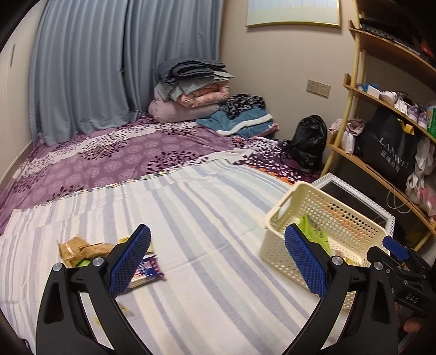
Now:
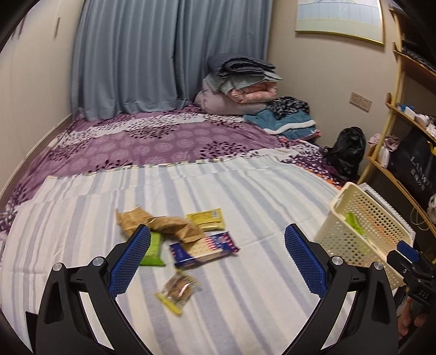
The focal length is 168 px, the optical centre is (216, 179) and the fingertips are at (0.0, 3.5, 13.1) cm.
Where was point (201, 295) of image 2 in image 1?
[134, 320]
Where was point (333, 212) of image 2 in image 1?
[268, 228]
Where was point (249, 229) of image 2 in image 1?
[180, 250]
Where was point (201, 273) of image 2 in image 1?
[132, 298]
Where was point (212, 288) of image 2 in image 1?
[143, 313]
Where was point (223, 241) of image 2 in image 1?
[148, 266]
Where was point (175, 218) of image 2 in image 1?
[102, 246]
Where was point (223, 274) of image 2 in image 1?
[153, 300]
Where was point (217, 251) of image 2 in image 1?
[141, 277]
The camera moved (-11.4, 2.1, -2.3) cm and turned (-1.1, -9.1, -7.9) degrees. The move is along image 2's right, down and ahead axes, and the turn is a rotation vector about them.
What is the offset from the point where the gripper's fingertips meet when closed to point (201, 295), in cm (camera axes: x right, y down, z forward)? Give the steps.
Same point in image 1: (134, 320)
Lens distortion: too large to triangulate
Depth: about 22.8 cm
Right of the camera: about -2.4 cm
Down from the camera: about 19.3 cm
Offset = (right, down, depth) - fingertips = (-2.4, 19.3, 22.8) - (0.0, 3.5, 13.1) = (-2.4, 15.8, 9.7) cm
Between the fingers? no
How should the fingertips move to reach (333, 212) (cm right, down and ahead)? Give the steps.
Same point in image 1: (268, 228)
Lens distortion: too large to triangulate
Depth: about 26.1 cm
Right of the camera: about 22.4 cm
Down from the camera: about 6.5 cm
Offset = (right, down, depth) - fingertips = (22.4, 6.5, 26.1) - (0.0, 3.5, 13.1) = (22.4, 3.0, 13.0) cm
Between the fingers? no
